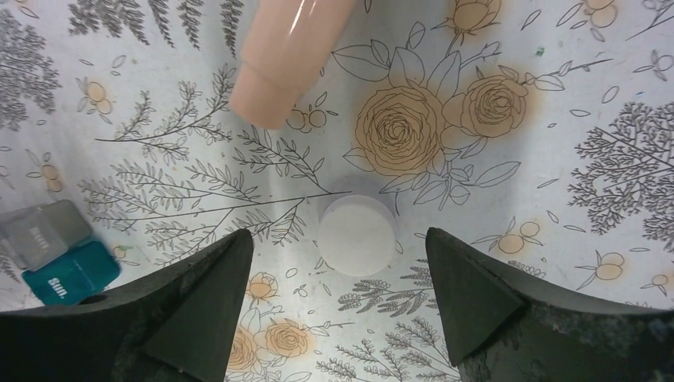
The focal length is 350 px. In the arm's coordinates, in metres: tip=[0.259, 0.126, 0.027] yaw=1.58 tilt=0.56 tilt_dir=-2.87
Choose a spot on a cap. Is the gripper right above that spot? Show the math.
Cap: pixel (263, 101)
Where the gripper would land: (343, 223)
Offset right in the image ≈ -0.029 m
Offset up in the image ≈ 0.056 m
Image right, in the arm's axes = (cos(yaw), sin(yaw)) = (cos(1.58), sin(1.58)) = (-0.009, 1.000)
Image up, in the arm's axes = (-sin(yaw), cos(yaw)) = (-1.000, -0.009)
Move = offset right × image right + offset up × image up = -0.029 × (-0.009, 1.000) + 0.056 × (-1.000, -0.009) = (-0.056, -0.030) m
New position = tip + move = (0.259, 0.126) + (-0.056, -0.030) = (0.203, 0.096) m
Distance to move = √((-0.056)² + (-0.030)²) = 0.064 m
Lined up (within 0.02 m)? 0.064 ≥ 0.02, so no
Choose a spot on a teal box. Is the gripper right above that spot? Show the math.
Teal box: pixel (75, 276)
Where the gripper would land: (343, 223)
Offset right in the image ≈ -0.149 m
Offset up in the image ≈ -0.039 m
Image right, in the arm's axes = (cos(yaw), sin(yaw)) = (cos(1.58), sin(1.58)) = (-0.009, 1.000)
Image up, in the arm's axes = (-sin(yaw), cos(yaw)) = (-1.000, -0.009)
Move = offset right × image right + offset up × image up = -0.149 × (-0.009, 1.000) + (-0.039) × (-1.000, -0.009) = (0.040, -0.149) m
New position = tip + move = (0.259, 0.126) + (0.040, -0.149) = (0.299, -0.023) m
Distance to move = √(0.040² + (-0.149)²) = 0.154 m
Lined up (within 0.02 m)? 0.154 ≥ 0.02, so no
